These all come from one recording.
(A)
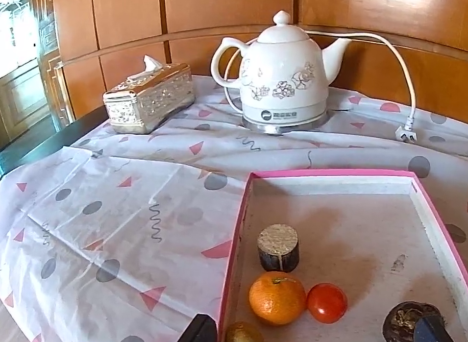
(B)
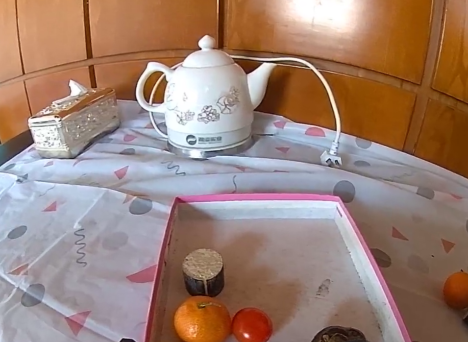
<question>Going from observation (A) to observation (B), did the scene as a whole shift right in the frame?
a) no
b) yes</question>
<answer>a) no</answer>
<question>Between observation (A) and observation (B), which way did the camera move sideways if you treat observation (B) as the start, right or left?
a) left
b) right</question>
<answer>a) left</answer>
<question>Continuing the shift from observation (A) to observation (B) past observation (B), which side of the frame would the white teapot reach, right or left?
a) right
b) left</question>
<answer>b) left</answer>
